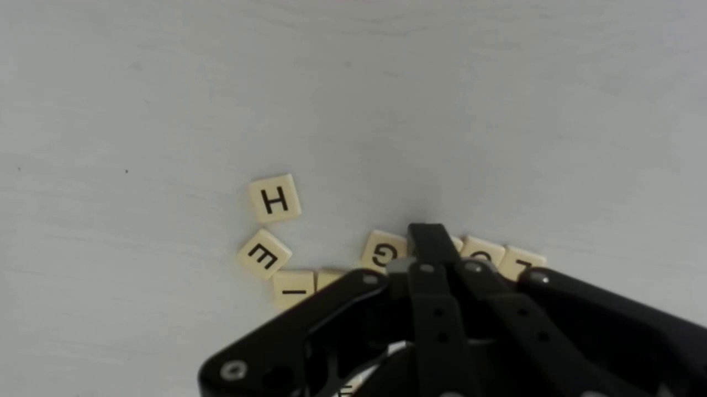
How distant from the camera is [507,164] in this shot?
166mm

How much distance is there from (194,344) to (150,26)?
0.15 meters

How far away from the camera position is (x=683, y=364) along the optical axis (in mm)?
89

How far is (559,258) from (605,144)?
0.05 meters

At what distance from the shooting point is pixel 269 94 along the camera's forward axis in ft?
0.52

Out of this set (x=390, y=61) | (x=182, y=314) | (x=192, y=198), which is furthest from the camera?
(x=182, y=314)

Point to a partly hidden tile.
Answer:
[457,243]

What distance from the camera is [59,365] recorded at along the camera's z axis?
212 millimetres

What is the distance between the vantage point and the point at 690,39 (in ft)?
0.48

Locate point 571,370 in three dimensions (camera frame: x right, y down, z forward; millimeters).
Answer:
(40, 32, 76)

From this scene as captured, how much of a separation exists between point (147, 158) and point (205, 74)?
0.145 feet

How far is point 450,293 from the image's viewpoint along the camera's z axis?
113 millimetres

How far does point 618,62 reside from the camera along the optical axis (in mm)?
151

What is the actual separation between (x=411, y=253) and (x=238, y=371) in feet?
0.28

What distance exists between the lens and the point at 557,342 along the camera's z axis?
0.285 feet

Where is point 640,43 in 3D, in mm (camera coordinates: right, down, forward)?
(104, -58, 149)

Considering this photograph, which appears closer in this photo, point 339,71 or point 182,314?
point 339,71

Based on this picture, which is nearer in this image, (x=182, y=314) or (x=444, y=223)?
(x=444, y=223)
